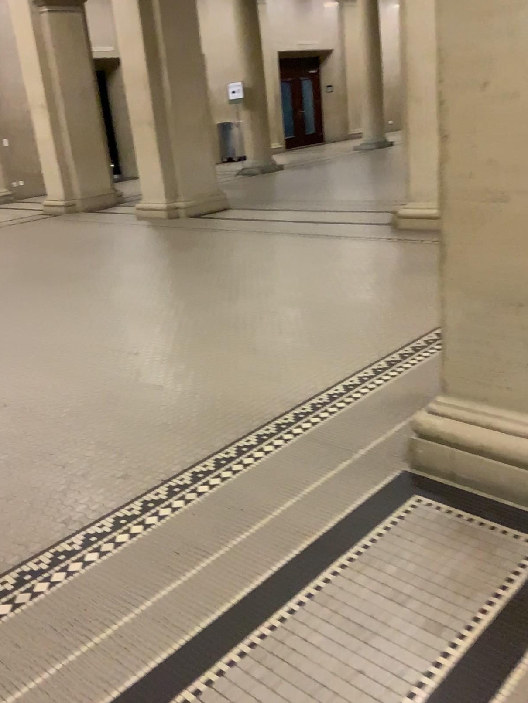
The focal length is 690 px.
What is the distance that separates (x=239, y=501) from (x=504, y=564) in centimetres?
92

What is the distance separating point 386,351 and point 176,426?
50.4 inches

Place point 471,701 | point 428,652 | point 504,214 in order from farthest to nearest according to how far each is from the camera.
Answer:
point 504,214
point 428,652
point 471,701

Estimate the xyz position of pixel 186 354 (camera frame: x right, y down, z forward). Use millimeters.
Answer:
(-450, 19, 4030)

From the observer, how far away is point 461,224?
226 cm

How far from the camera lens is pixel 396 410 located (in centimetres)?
312

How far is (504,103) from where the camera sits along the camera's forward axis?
2.05m

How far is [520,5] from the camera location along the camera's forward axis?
193cm

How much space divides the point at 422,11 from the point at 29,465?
3990mm

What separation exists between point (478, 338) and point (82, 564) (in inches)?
59.4

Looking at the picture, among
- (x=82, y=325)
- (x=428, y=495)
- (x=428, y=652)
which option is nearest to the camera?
(x=428, y=652)

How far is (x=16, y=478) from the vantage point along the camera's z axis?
2814mm

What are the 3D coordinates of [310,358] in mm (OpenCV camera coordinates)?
(257, 36, 3797)

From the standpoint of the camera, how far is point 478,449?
7.89ft

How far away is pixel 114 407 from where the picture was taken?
3.43m

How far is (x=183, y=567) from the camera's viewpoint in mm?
2172

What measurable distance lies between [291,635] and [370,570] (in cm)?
35

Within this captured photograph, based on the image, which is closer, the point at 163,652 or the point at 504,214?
the point at 163,652

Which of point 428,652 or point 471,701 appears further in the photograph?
point 428,652

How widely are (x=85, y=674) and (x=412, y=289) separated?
11.8 ft

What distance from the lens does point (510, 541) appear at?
2.17m

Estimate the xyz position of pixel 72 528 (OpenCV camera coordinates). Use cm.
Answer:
(-68, 62, 243)

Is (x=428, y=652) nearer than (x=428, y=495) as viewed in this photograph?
Yes
